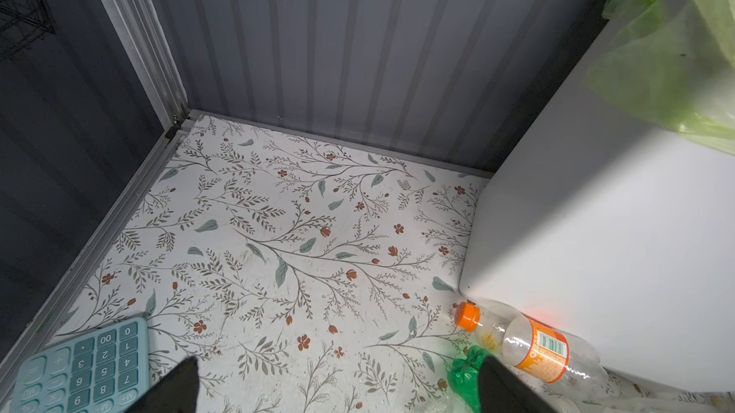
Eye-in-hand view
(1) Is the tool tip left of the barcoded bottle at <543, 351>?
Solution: Yep.
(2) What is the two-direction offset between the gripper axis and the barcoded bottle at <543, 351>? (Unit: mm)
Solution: Shift 233 mm to the right and 181 mm down.
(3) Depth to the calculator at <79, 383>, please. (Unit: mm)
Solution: Maybe 285 mm.
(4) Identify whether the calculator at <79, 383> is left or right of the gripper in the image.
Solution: left
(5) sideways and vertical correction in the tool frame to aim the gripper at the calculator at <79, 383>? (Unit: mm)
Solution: The in-plane displacement from the gripper axis to the calculator at <79, 383> amounts to 260 mm to the left and 184 mm down.
